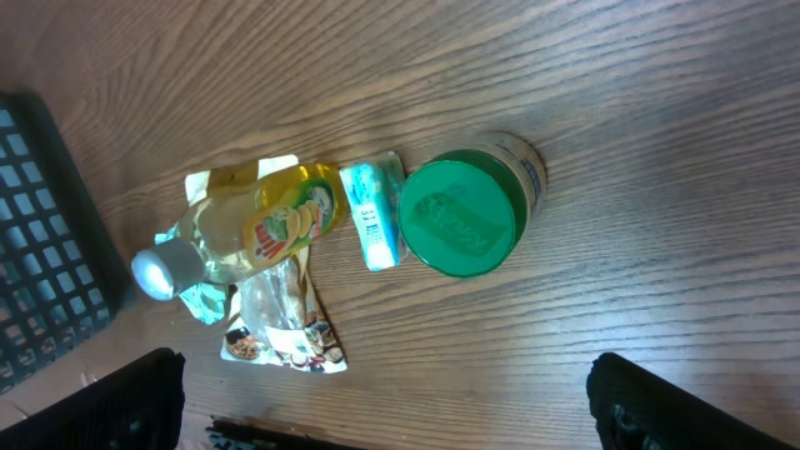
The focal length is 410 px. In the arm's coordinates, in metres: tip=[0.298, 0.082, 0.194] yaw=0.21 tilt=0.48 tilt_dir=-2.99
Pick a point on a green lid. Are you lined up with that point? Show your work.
Green lid: at (463, 210)
Where the gripper would land: (517, 204)
Error right in the picture ≈ -0.026 m
Error up in the picture ≈ -0.006 m
Picture right, in the arm's axes = (cos(yaw), sin(yaw)) = (cos(0.21), sin(0.21)) = (0.978, 0.208)
Picture up, in the arm's axes = (-sin(yaw), cos(yaw)) = (-0.208, 0.978)
Move = error right × picture right + error up × picture up = -0.026 × (0.978, 0.208) + (-0.006) × (-0.208, 0.978) = (-0.024, -0.011) m
Goal = tip + move = (0.298, 0.082) + (-0.024, -0.011) = (0.274, 0.071) m
Distance to move = √((-0.024)² + (-0.011)²) = 0.026 m
Lined up (within 0.02 m)? 0.026 ≥ 0.02, so no
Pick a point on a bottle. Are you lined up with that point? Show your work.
Bottle: at (243, 229)
Where the gripper would land: (517, 204)
Error right in the picture ≈ -0.159 m
Error up in the picture ≈ -0.033 m
Picture right, in the arm's axes = (cos(yaw), sin(yaw)) = (cos(0.21), sin(0.21)) = (0.978, 0.208)
Picture up, in the arm's axes = (-sin(yaw), cos(yaw)) = (-0.208, 0.978)
Move = error right × picture right + error up × picture up = -0.159 × (0.978, 0.208) + (-0.033) × (-0.208, 0.978) = (-0.149, -0.065) m
Goal = tip + move = (0.298, 0.082) + (-0.149, -0.065) = (0.149, 0.017) m
Distance to move = √((-0.149)² + (-0.065)²) = 0.163 m
Lined up (within 0.02 m)? 0.163 ≥ 0.02, so no
